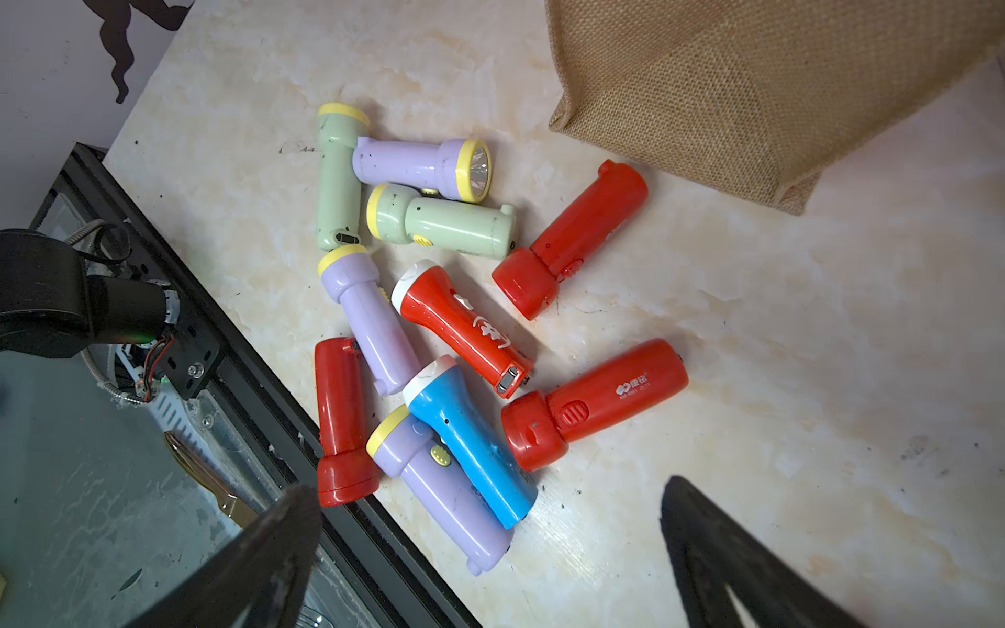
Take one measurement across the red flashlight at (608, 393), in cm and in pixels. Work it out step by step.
Actual size ≈ 12.1 cm
Opposite edges: (508, 443), (680, 358)
Size in pixels = sqrt((680 - 508)^2 + (443 - 358)^2) = 192 px
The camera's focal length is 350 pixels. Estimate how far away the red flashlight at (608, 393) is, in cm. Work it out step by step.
Depth = focal length * actual size / size in pixels = 350 * 12.1 / 192 = 22.1 cm
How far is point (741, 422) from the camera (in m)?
0.237
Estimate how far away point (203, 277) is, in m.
0.392
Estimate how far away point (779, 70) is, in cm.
18.2
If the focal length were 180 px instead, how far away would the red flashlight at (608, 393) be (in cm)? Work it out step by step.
Depth = focal length * actual size / size in pixels = 180 * 12.1 / 192 = 11.3 cm
